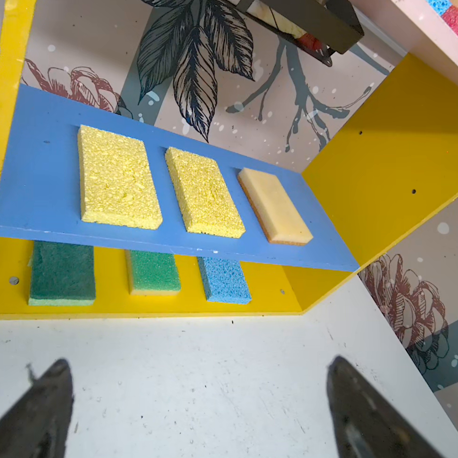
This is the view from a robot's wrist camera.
Q1. how far forward along the gripper's axis is the blue sponge at pixel (220, 272) relative to the finger tips
Measure in metres.
A1. That'd be 0.332 meters.

Q2. What is the remaining forward travel for the fingers to reach the blue board at pixel (37, 201), in metres?
A2. Around 0.182 meters to go.

Q3. how much to nudge the hand left or right for the blue sponge at pixel (220, 272)
Measure in metres.
A3. 0.036 meters to the right, roughly.

Q4. How far laterally do the gripper fingers have to travel to be aligned with the blue board at pixel (37, 201), in metres?
A4. 0.140 meters to the left or so.

